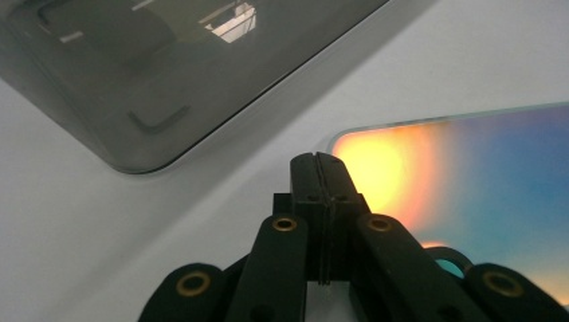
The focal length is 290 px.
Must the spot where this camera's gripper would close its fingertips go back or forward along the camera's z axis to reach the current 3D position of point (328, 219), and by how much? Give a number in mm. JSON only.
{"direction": "back", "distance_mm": 41}

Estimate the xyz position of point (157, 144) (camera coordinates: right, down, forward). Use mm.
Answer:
(-54, -7, 122)

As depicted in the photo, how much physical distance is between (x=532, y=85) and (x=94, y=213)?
20.5 centimetres

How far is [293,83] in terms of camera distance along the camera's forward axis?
143 millimetres

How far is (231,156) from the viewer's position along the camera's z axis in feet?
0.406

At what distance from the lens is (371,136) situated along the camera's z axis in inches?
5.03

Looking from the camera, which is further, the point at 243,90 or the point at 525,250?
the point at 243,90

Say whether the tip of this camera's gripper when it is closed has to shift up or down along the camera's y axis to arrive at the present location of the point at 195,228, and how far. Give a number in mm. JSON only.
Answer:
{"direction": "down", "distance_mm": 18}

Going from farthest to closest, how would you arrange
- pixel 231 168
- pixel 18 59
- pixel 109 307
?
pixel 18 59, pixel 231 168, pixel 109 307

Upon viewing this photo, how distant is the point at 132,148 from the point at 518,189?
0.518 ft

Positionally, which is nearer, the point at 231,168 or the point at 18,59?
the point at 231,168

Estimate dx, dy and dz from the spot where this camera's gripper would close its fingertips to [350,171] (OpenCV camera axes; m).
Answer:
(0.017, -0.003, 0.007)

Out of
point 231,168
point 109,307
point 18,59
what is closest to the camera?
point 109,307

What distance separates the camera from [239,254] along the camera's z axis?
104mm

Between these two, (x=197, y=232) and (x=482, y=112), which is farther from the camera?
(x=482, y=112)

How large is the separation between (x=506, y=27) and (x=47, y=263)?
245 mm

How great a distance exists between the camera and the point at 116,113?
0.442 feet

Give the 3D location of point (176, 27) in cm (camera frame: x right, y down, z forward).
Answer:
(-6.2, -7.6, 16.5)

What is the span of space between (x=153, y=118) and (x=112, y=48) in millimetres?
59

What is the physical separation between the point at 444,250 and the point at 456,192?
2.6 cm

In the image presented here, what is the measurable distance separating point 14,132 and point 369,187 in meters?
0.160

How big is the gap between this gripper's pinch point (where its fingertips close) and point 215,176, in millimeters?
39

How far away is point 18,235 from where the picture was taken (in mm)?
109

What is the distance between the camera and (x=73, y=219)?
111mm

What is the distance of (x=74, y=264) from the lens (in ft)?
0.338

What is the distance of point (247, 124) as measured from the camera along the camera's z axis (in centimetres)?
13.2

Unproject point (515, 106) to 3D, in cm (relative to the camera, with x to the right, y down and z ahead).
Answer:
(10.8, -2.5, 13.5)
